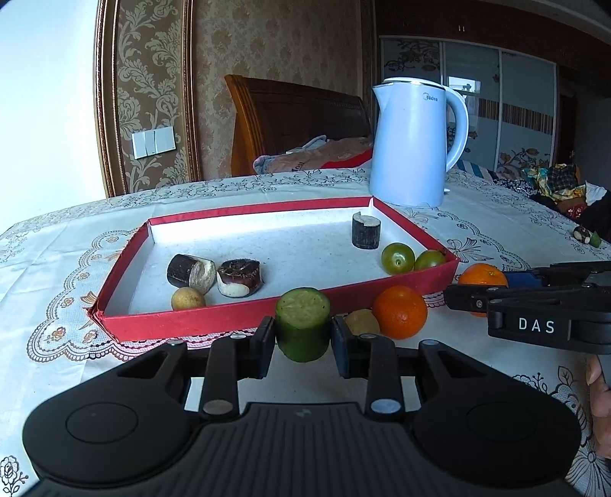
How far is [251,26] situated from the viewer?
3.640 ft

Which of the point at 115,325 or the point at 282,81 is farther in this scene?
the point at 282,81

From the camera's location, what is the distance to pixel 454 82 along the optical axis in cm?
273.1

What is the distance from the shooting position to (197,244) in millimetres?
340

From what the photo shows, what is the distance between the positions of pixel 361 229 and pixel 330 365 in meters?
0.176

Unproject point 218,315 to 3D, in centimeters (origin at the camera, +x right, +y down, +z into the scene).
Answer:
(-6.1, 4.4, 19.8)

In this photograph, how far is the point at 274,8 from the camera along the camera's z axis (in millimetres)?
1191

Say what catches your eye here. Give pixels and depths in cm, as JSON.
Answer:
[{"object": "white electric kettle", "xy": [414, 142], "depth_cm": 44.0}, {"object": "small tan fruit", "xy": [188, 298], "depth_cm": 20.9}, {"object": "red tray", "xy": [237, 312], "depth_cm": 20.0}]

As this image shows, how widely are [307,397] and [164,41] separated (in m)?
1.138

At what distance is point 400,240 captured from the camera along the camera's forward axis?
34.1 cm

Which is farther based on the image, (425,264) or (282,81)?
(282,81)

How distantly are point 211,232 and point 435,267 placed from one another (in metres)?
0.268

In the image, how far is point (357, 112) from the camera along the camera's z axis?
2369mm

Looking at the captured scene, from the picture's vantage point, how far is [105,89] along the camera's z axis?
2.016 ft

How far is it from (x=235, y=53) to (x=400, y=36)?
9.603 ft

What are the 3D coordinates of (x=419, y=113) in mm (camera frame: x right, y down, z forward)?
(199, -240, 418)

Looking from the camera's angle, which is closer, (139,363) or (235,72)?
(139,363)

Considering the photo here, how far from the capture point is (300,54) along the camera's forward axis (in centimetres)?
153.4
